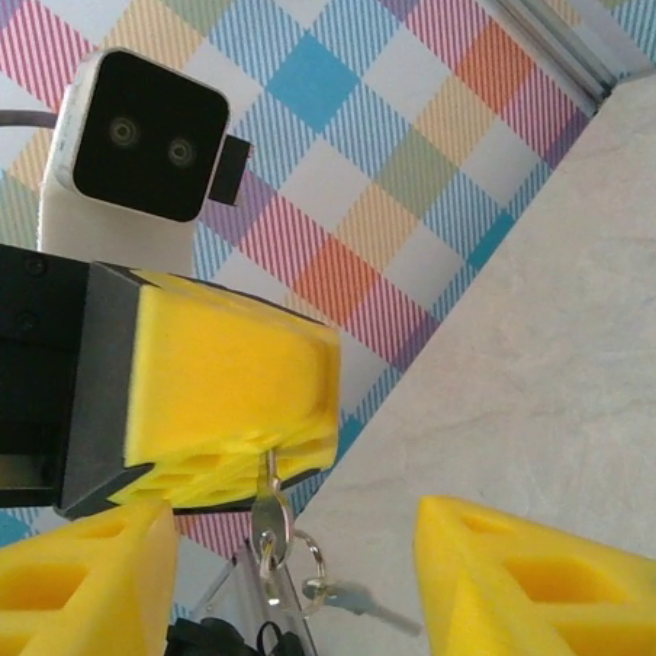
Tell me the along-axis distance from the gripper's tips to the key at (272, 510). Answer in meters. 0.016 m.
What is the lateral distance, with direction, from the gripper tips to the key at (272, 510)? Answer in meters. Left 0.004 m.
